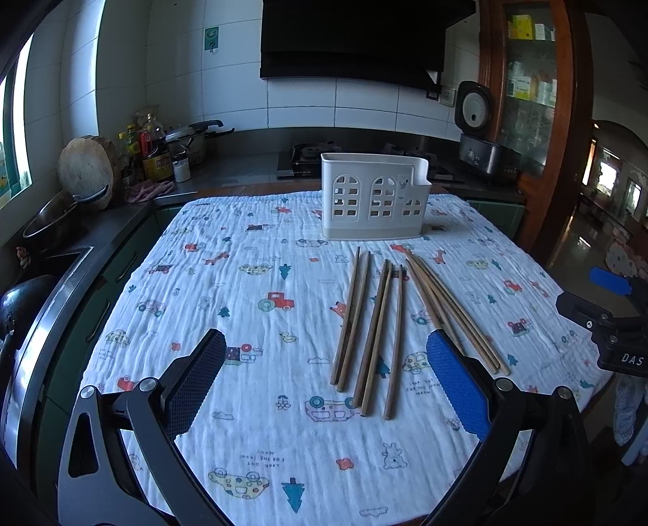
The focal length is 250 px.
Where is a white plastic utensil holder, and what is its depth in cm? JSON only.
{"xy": [371, 202], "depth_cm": 40.4}
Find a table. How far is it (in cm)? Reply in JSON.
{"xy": [227, 283], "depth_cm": 33.9}
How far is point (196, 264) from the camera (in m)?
0.373
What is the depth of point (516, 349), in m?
0.241
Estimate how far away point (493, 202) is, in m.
0.857
